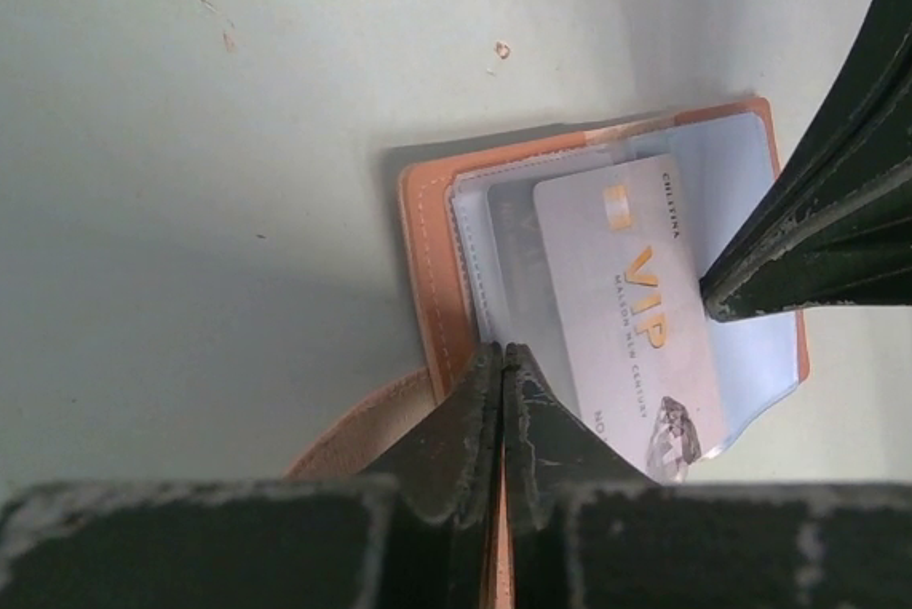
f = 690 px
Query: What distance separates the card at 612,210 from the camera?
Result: Around 17.7 cm.
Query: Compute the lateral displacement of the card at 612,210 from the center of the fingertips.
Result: 2.8 cm right.
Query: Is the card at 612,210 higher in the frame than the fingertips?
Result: Yes.
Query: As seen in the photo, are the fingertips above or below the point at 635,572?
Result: Above.
